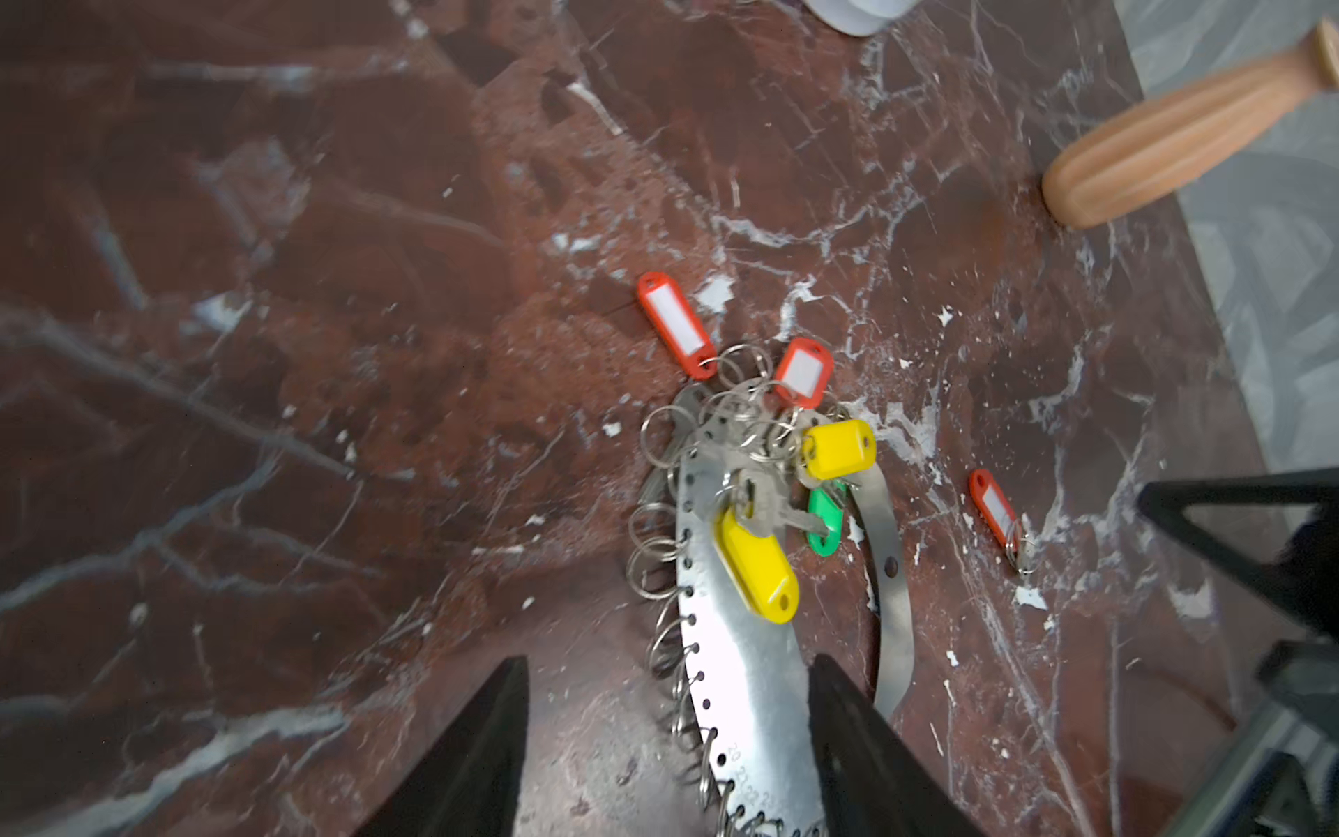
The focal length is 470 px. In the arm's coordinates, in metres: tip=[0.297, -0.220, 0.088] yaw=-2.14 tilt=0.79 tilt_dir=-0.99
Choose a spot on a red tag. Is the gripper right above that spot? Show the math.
Red tag: at (667, 309)
Going straight down, the gripper lands at: (576, 625)
Gap right in the image ≈ 0.031 m
Gap up in the image ≈ 0.113 m
Image right, in the arm's axes = (cos(yaw), sin(yaw)) = (cos(-2.14), sin(-2.14)) = (-0.539, -0.842)
Image up, in the arm's axes = (-sin(yaw), cos(yaw)) = (0.842, -0.539)
Move = gap right × image right + gap up × image up = 0.031 × (-0.539, -0.842) + 0.113 × (0.842, -0.539) = (0.078, -0.087) m
New position = tip + move = (0.297, -0.220) + (0.078, -0.087) = (0.375, -0.307) m
Distance to move = √(0.078² + (-0.087)²) = 0.117 m
Lined up (within 0.02 m)? 0.117 ≥ 0.02, so no
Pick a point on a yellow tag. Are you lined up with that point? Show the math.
Yellow tag: at (755, 559)
Going straight down, the gripper lands at: (576, 625)
Gap right in the image ≈ 0.067 m
Gap up in the image ≈ 0.019 m
Image right, in the arm's axes = (cos(yaw), sin(yaw)) = (cos(-2.14), sin(-2.14)) = (-0.539, -0.842)
Image up, in the arm's axes = (-sin(yaw), cos(yaw)) = (0.842, -0.539)
Move = gap right × image right + gap up × image up = 0.067 × (-0.539, -0.842) + 0.019 × (0.842, -0.539) = (-0.020, -0.067) m
New position = tip + move = (0.297, -0.220) + (-0.020, -0.067) = (0.277, -0.287) m
Distance to move = √((-0.020)² + (-0.067)²) = 0.070 m
Lined up (within 0.02 m)? 0.070 ≥ 0.02, so no
